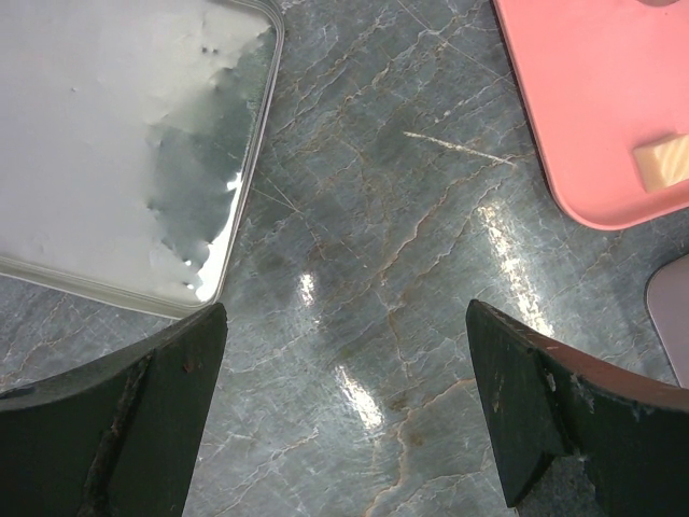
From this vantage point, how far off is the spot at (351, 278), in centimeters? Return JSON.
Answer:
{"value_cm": 24.9}
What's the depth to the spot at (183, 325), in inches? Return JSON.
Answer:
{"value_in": 4.7}
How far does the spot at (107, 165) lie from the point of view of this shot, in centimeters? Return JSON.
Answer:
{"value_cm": 23.9}
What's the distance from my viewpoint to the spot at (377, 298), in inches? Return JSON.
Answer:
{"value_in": 9.9}
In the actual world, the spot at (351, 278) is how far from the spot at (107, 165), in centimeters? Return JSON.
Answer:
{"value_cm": 15.4}
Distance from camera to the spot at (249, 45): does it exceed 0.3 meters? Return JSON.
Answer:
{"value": false}
